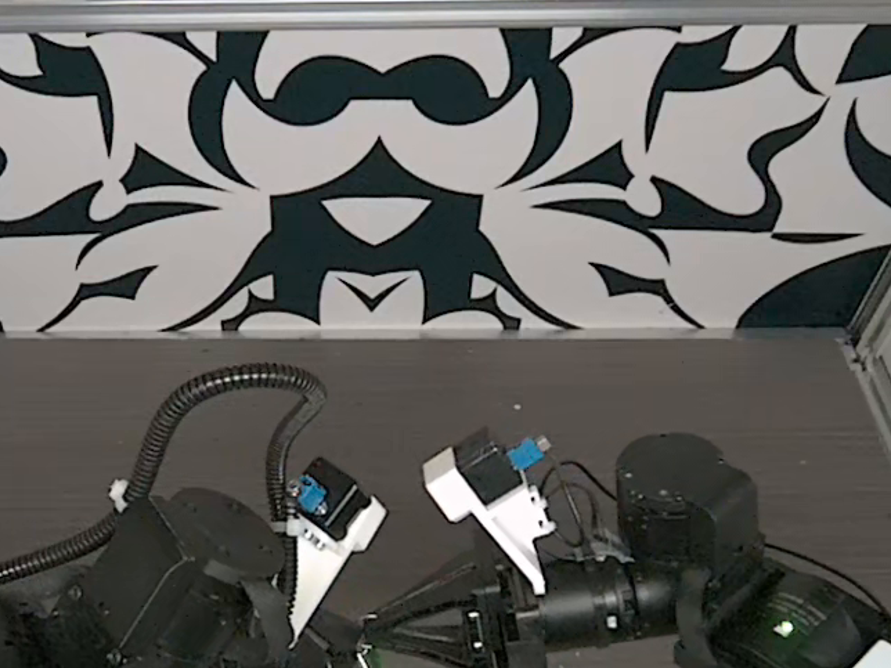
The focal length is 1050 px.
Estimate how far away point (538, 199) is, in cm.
114.0
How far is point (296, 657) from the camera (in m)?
0.533
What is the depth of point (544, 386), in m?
1.255
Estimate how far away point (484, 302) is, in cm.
124.3
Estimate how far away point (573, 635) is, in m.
0.593
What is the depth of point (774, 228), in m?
1.165
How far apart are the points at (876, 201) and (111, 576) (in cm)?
103.3
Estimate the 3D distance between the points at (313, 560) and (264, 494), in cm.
5.1
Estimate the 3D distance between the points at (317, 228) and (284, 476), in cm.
69.6
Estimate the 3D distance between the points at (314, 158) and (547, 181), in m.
0.251
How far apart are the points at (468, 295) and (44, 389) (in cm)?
51.7
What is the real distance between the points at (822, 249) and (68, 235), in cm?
85.1
